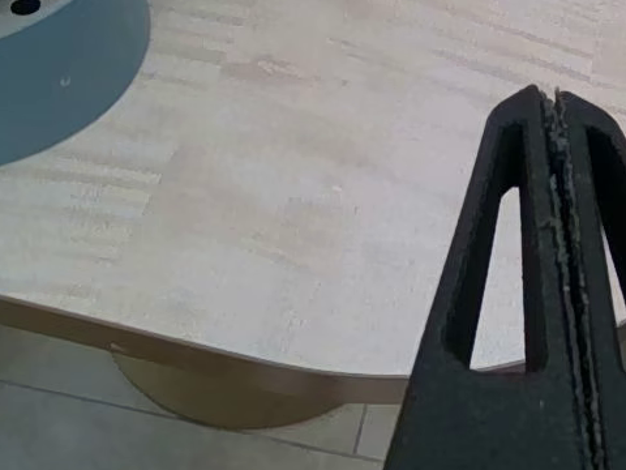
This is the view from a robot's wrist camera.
I want to know how far the point at 365,229 is from the camera. Answer in centimeters. Answer: approximately 25.1 cm
I want to know how far the point at 264,84 is from the camera. Answer in centimeters. Answer: approximately 28.5 cm
I want to know how far the point at 279,51 is from the camera. Answer in centimeters. Answer: approximately 29.3 cm
I want to know how far the point at 95,223 is from the camera. Answer in centimeters. Answer: approximately 25.5 cm
I want to know how far the point at 78,372 is from the camera. Answer in centimeters. Answer: approximately 111.0 cm
I want to know how far the point at 128,116 is from the camera. Answer in centimeters. Answer: approximately 27.9 cm
What's the distance from my viewpoint to the point at 445,115 in centimeters? Answer: approximately 27.6 cm
Estimate the true distance between the point at 279,51 and the point at 78,372. Answer in centimeters. Answer: approximately 88.8 cm
